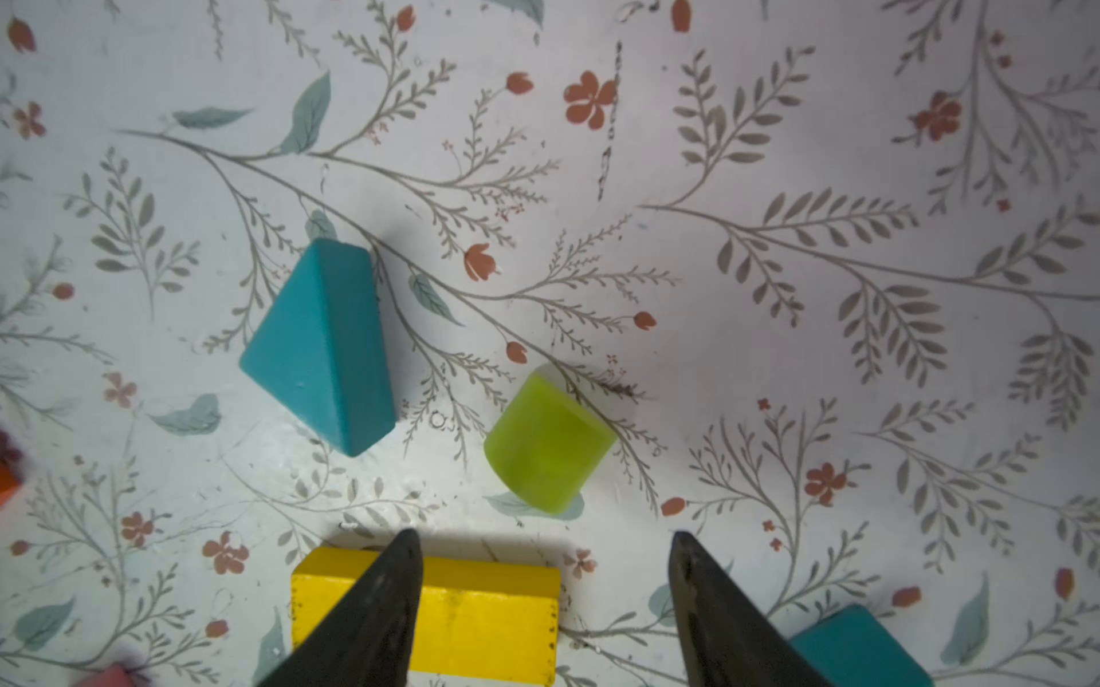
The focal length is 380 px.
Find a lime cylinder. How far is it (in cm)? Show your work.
Pixel: (547, 442)
Opposite edges: (512, 491), (577, 402)
Apparent size = sqrt((577 - 512)^2 + (491 - 402)^2) = 110 px
Real size: about 3.3 cm
Depth = focal length * real size / apparent size = 380 * 3.3 / 110 = 11.4 cm
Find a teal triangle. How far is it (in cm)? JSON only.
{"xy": [315, 354], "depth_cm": 10.7}
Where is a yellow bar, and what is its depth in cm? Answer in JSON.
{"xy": [487, 616], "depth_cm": 12.5}
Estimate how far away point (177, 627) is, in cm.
14.9
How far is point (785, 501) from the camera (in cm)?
13.2
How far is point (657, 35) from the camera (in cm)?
12.2
